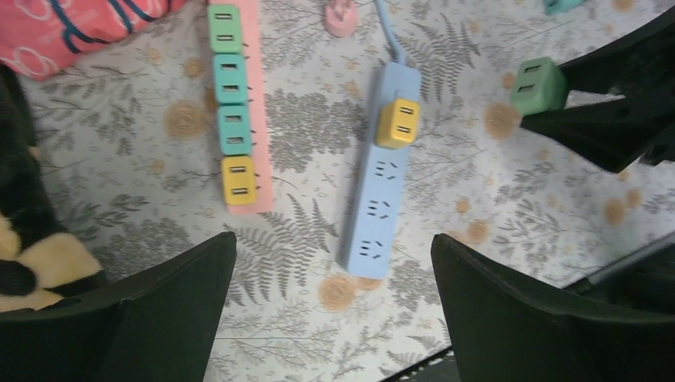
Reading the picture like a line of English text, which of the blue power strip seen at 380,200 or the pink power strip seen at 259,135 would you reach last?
the blue power strip
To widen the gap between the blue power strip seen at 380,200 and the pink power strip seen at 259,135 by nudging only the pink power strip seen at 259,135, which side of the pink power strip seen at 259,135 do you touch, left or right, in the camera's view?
right
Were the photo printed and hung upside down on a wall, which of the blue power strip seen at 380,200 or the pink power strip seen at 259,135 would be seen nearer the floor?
the pink power strip
